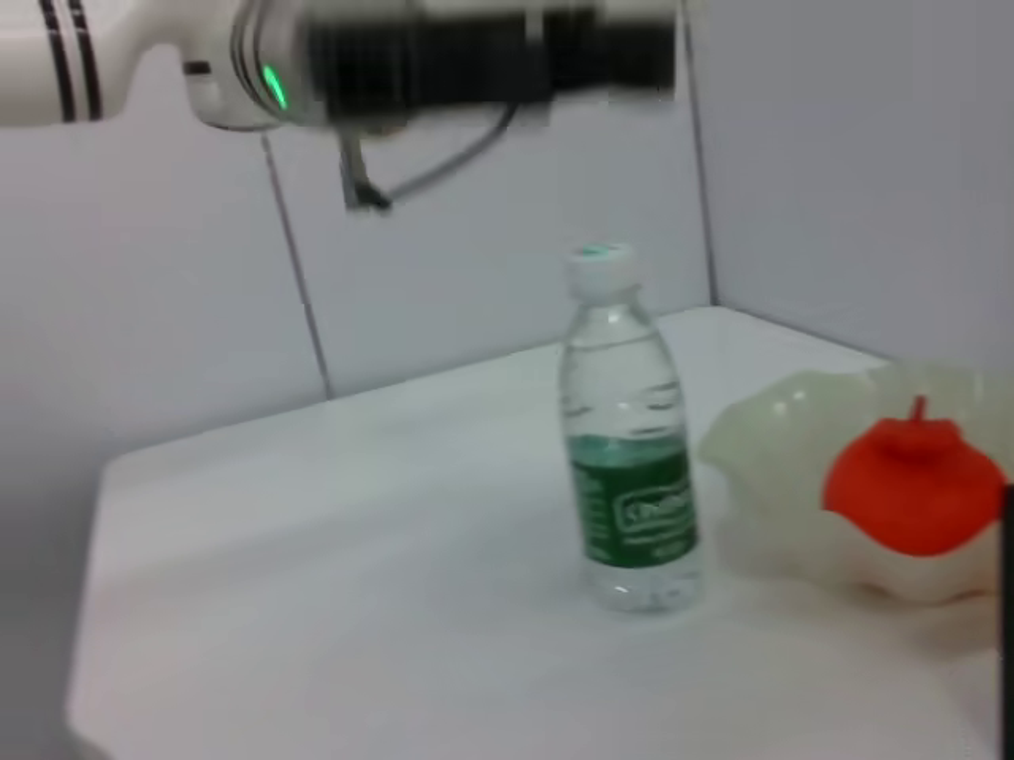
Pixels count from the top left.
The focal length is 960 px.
The bottle width?
Answer:
About 5.8 centimeters.
The length of the bottle is what?
Answer:
I make the bottle about 17.8 centimeters.
Which is nearer to the camera, would you say: the fruit plate or the orange?
Answer:
The orange is the nearer one.
How far into the scene is the bottle, counting from the camera?
Answer:
I'd say 43.8 centimeters.
